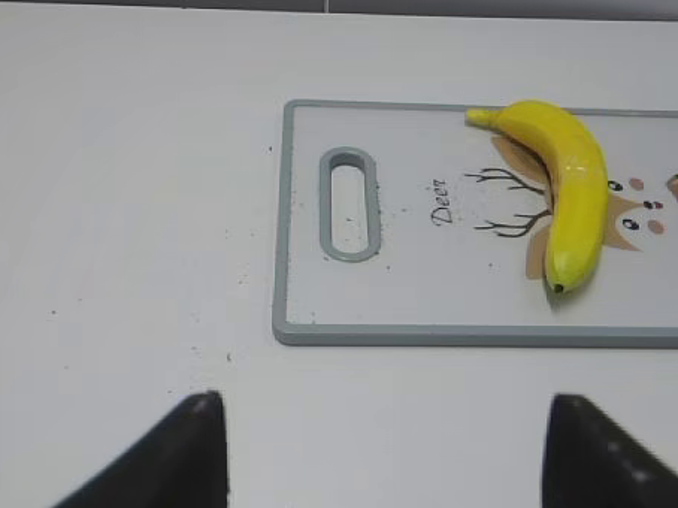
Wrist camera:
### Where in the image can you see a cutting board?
(339, 323)

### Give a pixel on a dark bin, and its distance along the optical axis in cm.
The camera can't see the dark bin from here.

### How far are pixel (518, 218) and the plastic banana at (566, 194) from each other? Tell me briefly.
Pixel (518, 218) and the plastic banana at (566, 194) are 3.7 cm apart.

